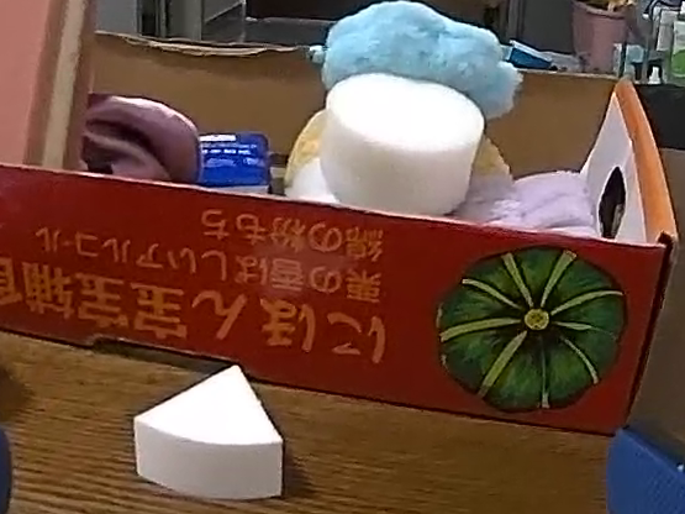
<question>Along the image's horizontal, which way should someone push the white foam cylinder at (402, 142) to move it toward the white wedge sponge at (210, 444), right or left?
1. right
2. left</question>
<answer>2.</answer>
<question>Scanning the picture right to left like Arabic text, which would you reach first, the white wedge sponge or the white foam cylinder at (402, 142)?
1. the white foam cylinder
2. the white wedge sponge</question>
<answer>1.</answer>
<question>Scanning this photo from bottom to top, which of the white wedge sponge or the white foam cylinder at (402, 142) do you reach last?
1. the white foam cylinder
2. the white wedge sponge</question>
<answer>1.</answer>
